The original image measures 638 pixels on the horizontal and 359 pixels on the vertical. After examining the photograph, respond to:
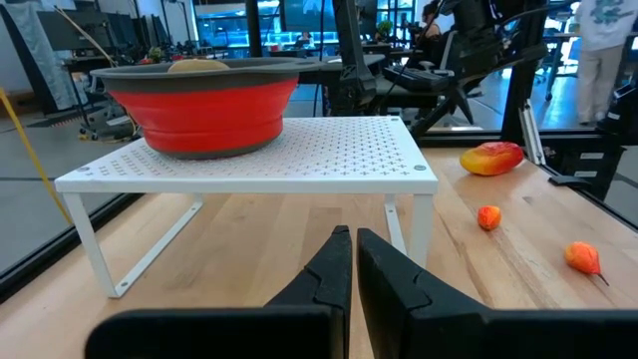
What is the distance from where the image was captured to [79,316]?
1.023 feet

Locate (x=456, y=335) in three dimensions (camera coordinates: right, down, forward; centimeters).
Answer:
(1.8, 2.0, 4.2)

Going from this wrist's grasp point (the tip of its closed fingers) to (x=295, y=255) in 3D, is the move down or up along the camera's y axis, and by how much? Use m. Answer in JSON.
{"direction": "down", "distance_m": 0.068}

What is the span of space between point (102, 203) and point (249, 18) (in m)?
0.942

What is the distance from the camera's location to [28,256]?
380mm

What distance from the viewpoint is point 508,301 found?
30.5 centimetres

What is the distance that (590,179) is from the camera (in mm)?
718

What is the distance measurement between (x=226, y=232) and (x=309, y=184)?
23.5 centimetres

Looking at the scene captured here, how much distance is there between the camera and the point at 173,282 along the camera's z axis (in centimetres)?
35.1

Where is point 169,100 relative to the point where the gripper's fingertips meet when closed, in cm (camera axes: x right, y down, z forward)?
(-12.7, -8.3, 13.7)

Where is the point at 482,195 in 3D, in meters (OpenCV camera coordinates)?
(0.253, 0.020, 0.505)

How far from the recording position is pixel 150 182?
26.3 cm

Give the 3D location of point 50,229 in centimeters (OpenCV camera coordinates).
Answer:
(-176.4, 30.4, 207.8)

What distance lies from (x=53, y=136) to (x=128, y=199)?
4.648m

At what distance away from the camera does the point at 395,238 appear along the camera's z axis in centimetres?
40.5

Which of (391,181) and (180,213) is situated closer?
(391,181)

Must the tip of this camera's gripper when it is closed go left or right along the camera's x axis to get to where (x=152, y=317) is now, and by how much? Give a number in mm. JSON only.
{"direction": "left", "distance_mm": 29}

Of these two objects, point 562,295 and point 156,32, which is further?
point 156,32

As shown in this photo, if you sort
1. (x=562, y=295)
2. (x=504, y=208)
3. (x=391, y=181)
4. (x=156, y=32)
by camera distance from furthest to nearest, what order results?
(x=156, y=32), (x=504, y=208), (x=562, y=295), (x=391, y=181)

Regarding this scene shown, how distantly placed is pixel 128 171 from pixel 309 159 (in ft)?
0.528

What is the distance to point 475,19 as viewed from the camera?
52.5 centimetres

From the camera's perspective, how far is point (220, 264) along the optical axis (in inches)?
14.85

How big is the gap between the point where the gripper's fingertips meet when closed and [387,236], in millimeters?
318

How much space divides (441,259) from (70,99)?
5197 millimetres

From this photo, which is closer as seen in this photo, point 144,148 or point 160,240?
point 144,148

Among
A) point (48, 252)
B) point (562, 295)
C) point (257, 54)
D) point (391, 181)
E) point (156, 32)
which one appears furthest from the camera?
point (156, 32)

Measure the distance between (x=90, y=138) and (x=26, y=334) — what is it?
4382mm
